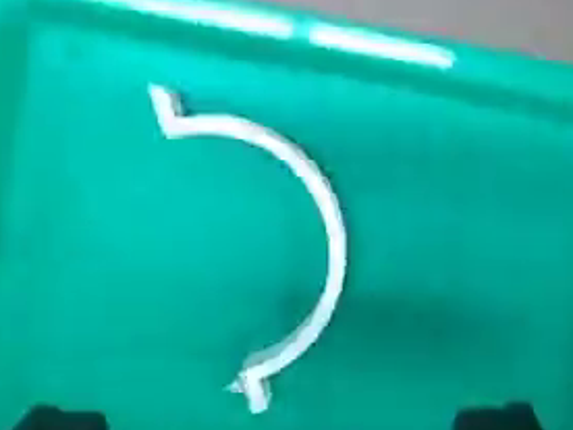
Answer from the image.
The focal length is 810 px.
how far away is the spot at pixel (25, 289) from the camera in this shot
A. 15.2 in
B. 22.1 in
A
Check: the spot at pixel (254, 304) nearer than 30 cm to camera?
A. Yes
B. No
B
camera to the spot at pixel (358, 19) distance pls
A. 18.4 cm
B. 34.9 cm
B
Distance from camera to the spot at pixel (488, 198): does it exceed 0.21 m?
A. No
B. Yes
B
